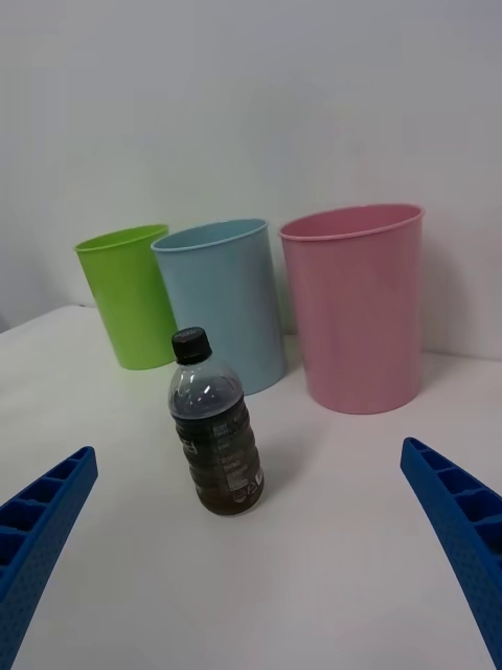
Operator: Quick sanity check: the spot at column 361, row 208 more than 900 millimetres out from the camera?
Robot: no
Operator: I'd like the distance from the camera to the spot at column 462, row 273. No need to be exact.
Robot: 520 millimetres
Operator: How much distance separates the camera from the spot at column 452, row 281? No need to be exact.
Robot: 532 millimetres
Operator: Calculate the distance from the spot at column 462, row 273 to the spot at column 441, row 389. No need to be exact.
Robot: 150 millimetres
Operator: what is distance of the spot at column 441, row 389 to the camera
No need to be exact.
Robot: 513 millimetres
